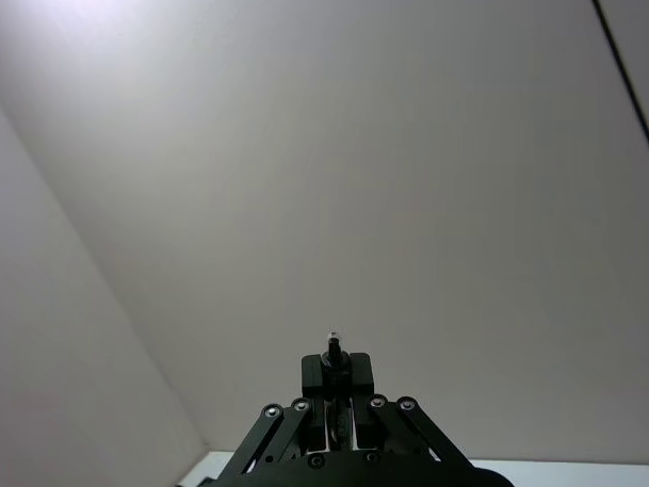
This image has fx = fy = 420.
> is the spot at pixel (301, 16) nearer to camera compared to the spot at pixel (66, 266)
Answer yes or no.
yes
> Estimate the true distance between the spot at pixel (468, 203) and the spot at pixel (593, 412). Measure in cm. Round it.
29 centimeters
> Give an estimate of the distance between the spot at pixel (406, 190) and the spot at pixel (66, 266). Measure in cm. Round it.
69 centimeters
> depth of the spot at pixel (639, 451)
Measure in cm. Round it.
48 centimeters
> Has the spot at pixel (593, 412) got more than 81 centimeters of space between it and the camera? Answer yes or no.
no
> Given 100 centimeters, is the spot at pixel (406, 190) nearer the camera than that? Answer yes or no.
yes
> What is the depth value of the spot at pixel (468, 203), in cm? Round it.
46 centimeters
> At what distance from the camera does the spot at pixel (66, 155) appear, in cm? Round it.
84 centimeters
